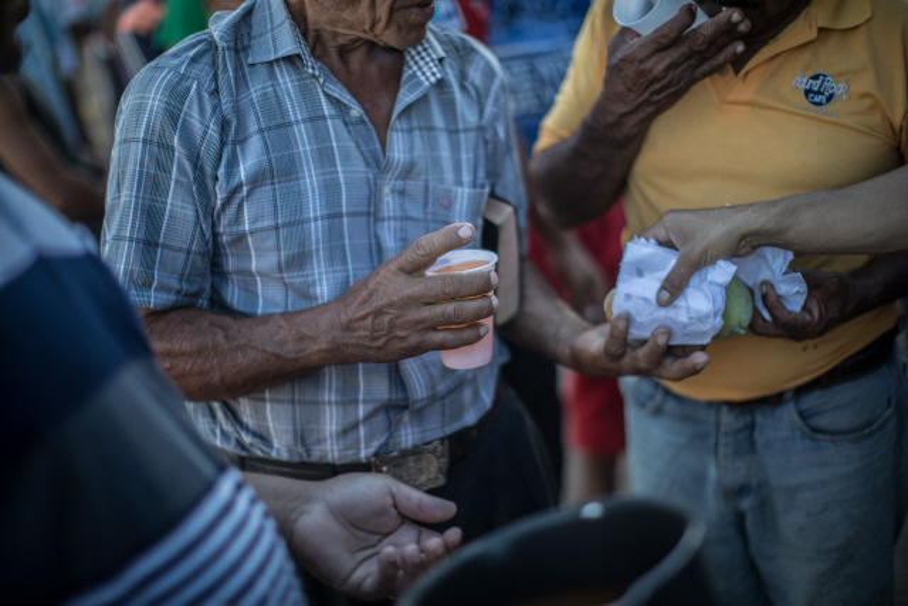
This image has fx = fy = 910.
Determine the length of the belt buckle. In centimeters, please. It measures roughly 7.4 centimetres.
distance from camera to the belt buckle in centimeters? Approximately 87.9 centimetres.
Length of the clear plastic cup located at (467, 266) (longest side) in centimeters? Probably 10.9 centimetres.
